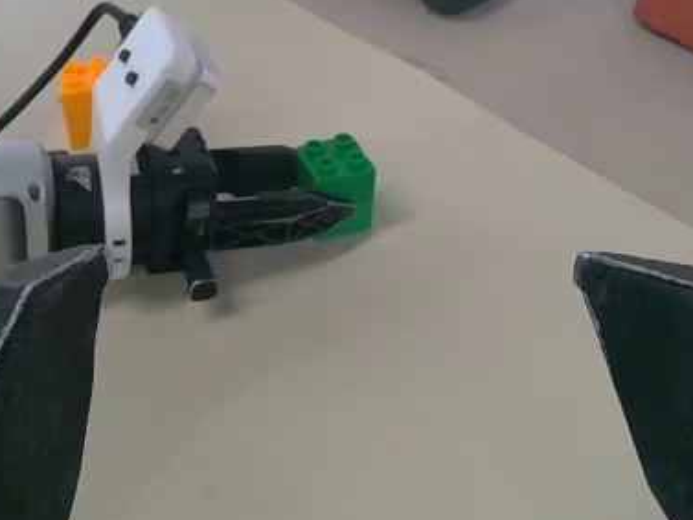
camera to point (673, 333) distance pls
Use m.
Estimated at 0.085 metres.
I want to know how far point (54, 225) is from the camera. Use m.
The camera is 0.283 metres from point (54, 225).
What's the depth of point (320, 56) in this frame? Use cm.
About 49.6 centimetres.
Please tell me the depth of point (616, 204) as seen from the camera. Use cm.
39.3 centimetres.
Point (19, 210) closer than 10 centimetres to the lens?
No.
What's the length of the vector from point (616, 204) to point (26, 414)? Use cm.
Best guess: 36.9 centimetres.
